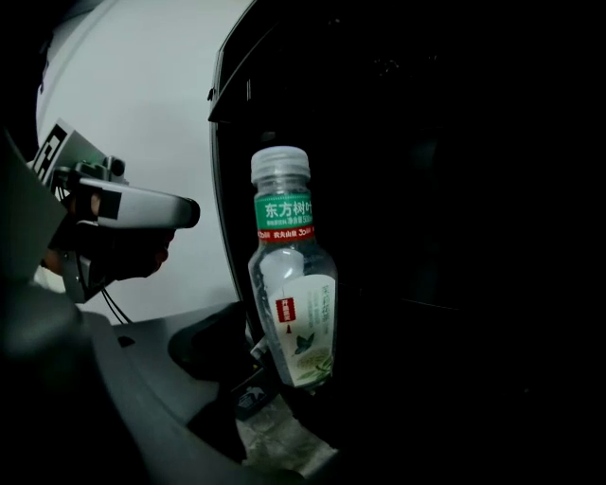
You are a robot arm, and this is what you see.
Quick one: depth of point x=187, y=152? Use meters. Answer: About 0.349 meters.
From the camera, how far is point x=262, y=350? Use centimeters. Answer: Roughly 14.9 centimeters.
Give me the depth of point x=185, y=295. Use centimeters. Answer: That's 37.1 centimeters.
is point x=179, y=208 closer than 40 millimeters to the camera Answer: No
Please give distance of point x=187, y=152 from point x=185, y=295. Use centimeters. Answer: 46.9 centimeters
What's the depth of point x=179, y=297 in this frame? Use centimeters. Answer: Around 35.8 centimeters.
